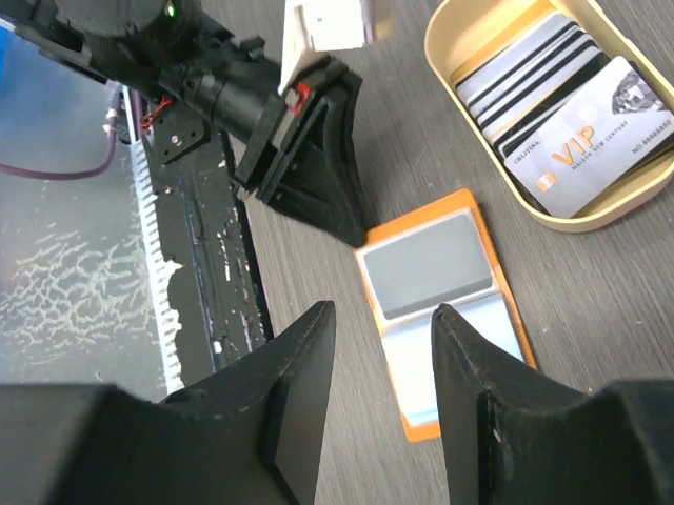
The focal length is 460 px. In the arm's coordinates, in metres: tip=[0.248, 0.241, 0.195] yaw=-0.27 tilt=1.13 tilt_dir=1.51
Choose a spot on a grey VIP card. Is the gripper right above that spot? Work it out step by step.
Grey VIP card: at (613, 123)
Where the gripper would land: (491, 334)
Offset right in the picture ≈ 0.085 m
Offset up in the picture ≈ 0.116 m
Picture right, in the arm's axes = (cos(yaw), sin(yaw)) = (cos(-0.27), sin(-0.27)) = (0.964, -0.267)
Picture up, in the arm's axes = (-sin(yaw), cos(yaw)) = (0.267, 0.964)
Move = offset right × picture right + offset up × picture up = 0.085 × (0.964, -0.267) + 0.116 × (0.267, 0.964) = (0.113, 0.089) m
Goal = tip + move = (0.248, 0.241) + (0.113, 0.089) = (0.361, 0.330) m
Distance to move = √(0.113² + 0.089²) = 0.144 m
Lined up (within 0.02 m)? 0.144 ≥ 0.02, so no
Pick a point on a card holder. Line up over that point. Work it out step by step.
Card holder: at (468, 20)
Where the gripper would land: (491, 334)
Offset right in the picture ≈ 0.001 m
Offset up in the picture ≈ 0.225 m
Picture right, in the arm's axes = (cos(yaw), sin(yaw)) = (cos(-0.27), sin(-0.27)) = (0.964, -0.267)
Picture up, in the arm's axes = (-sin(yaw), cos(yaw)) = (0.267, 0.964)
Move = offset right × picture right + offset up × picture up = 0.001 × (0.964, -0.267) + 0.225 × (0.267, 0.964) = (0.061, 0.217) m
Goal = tip + move = (0.248, 0.241) + (0.061, 0.217) = (0.309, 0.458) m
Distance to move = √(0.061² + 0.217²) = 0.225 m
Already lined up (within 0.02 m)? 0.225 ≥ 0.02, so no
